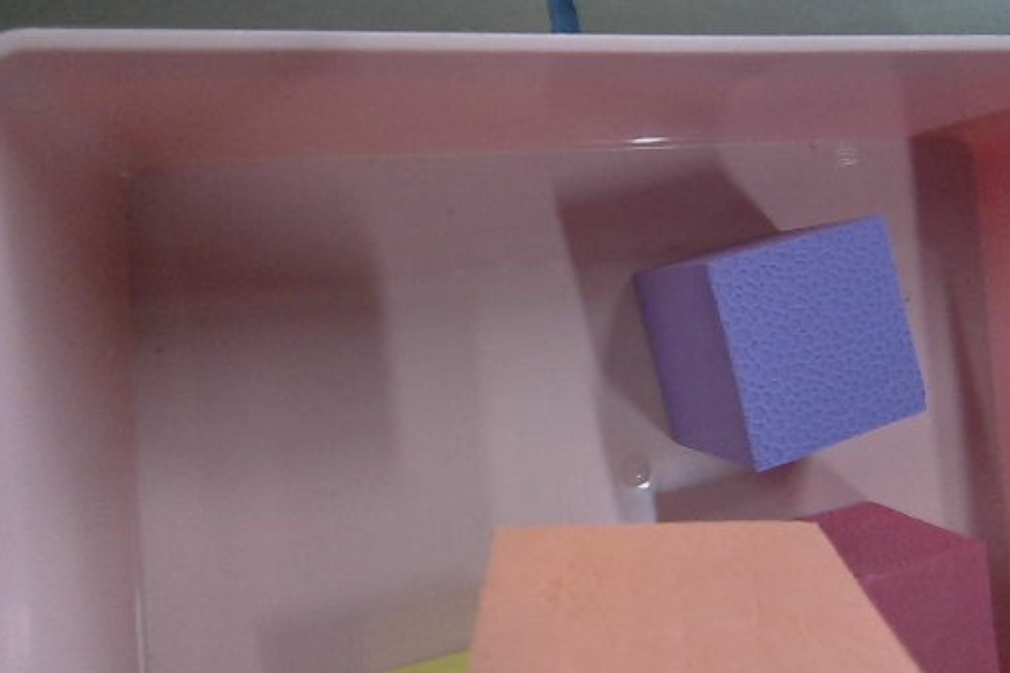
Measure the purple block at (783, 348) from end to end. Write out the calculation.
True size ≈ 8.1 cm
Endpoints: (660, 379), (906, 319)
Apparent size = √((906 − 660)² + (379 − 319)²) = 253 px
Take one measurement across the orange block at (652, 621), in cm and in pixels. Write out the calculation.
True size ≈ 5.6 cm
Endpoints: (476, 621), (883, 621)
Apparent size = 883 − 476 = 407 px
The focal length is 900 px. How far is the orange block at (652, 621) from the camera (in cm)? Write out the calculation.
Distance from the camera = focal length × true size ÷ apparent size = 900 × 5.6 ÷ 407 = 12.4 cm
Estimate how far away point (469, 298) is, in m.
0.29
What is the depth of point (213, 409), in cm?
26.7
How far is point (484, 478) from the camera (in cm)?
29.0
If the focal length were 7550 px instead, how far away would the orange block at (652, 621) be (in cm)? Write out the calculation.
Distance from the camera = focal length × true size ÷ apparent size = 7550 × 5.6 ÷ 407 = 103.9 cm
